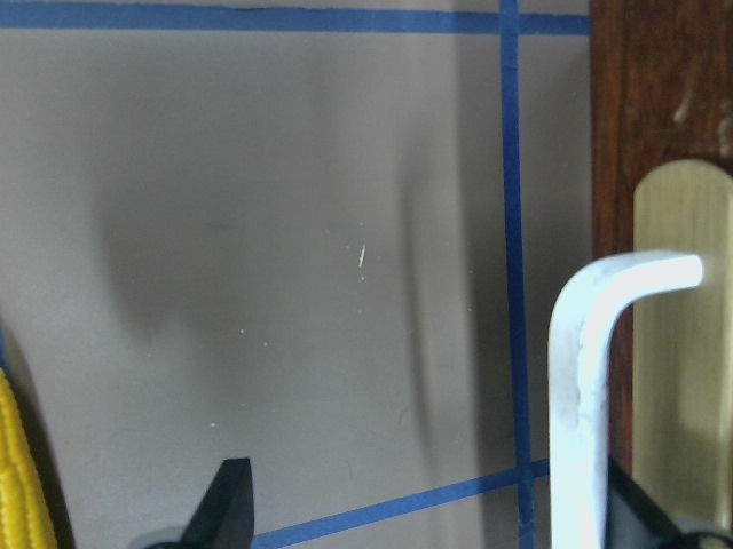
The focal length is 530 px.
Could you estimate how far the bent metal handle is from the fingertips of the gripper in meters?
0.079m
